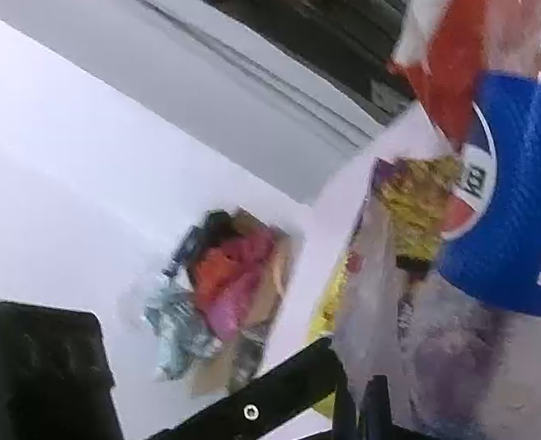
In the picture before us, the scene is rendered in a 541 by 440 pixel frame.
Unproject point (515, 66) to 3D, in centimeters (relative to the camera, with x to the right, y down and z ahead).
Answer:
(7.9, -5.4, 15.0)

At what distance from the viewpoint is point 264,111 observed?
146.8 centimetres

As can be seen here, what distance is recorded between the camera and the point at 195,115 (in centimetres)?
135.7

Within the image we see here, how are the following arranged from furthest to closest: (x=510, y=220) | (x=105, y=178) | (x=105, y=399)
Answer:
(x=105, y=178), (x=105, y=399), (x=510, y=220)

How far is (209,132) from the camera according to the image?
53.37 inches

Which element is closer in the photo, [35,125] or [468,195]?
[468,195]

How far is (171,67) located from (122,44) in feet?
0.528

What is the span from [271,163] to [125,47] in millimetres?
540

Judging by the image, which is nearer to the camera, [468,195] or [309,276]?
[468,195]

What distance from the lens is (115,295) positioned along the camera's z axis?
1.632 metres

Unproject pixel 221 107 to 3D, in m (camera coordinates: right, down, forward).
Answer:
(-0.142, -0.314, 1.403)

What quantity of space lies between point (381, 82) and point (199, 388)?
1.253 meters

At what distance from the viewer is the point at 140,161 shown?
1.453 meters

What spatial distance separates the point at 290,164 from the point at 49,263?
2.817 feet

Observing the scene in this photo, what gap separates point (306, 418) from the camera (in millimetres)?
394

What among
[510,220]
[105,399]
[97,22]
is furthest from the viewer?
[97,22]

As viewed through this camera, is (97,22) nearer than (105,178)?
Yes

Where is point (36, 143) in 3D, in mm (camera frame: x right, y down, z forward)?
(-771, -262, 1531)

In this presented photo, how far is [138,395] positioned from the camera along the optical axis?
155.5cm

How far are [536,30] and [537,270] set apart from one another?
84 mm

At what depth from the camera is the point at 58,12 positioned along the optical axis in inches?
50.94

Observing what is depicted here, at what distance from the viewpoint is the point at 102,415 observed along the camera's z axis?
0.226 m

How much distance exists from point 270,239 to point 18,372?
4.085 feet
